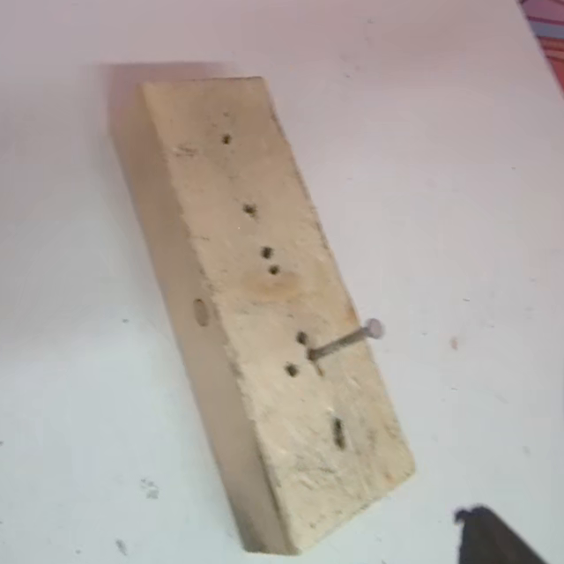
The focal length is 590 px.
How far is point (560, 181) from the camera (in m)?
0.537
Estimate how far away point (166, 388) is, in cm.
27.1
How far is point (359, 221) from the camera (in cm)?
38.0
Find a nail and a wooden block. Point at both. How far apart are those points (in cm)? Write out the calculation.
Nail: at (346, 342), depth ~ 28.3 cm
Wooden block: at (268, 307), depth ~ 26.9 cm
Offset in the image plane ~ 4.3 cm
Depth offset = 28.3 - 26.9 = 1.4 cm
Total distance = sqrt(offset in the image plane**2 + depth offset**2) = sqrt(4.3**2 + 1.4**2) = 4.5 cm
